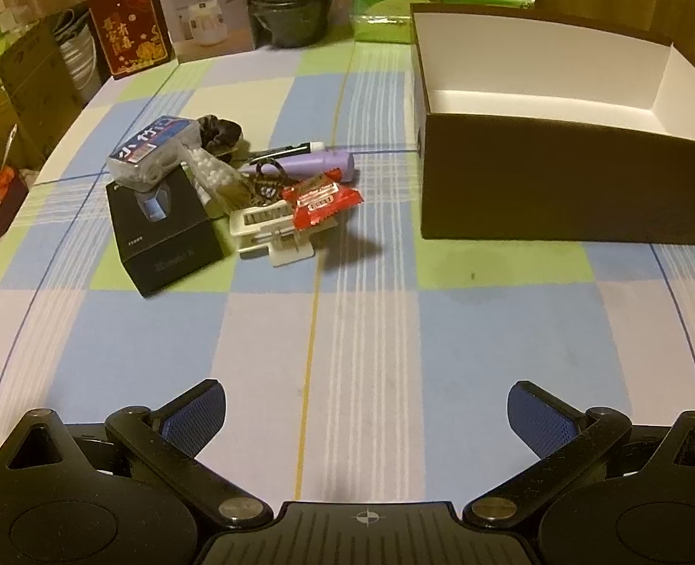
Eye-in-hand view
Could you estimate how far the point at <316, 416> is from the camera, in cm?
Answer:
26.8cm
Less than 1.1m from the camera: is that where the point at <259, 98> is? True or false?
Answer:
true
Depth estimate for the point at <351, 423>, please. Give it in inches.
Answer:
10.4in
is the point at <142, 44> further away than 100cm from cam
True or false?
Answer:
false
